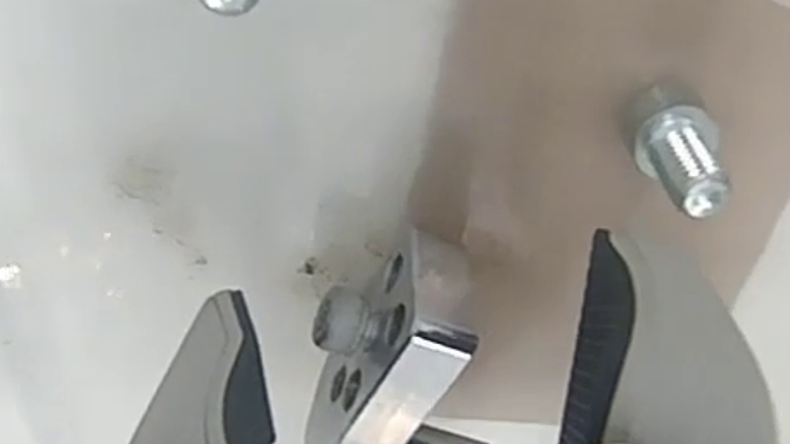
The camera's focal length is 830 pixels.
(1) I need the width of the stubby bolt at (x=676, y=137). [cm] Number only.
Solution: 1.2
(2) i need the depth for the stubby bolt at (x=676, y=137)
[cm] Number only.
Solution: 12.2
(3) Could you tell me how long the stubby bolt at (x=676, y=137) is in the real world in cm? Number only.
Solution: 2.0
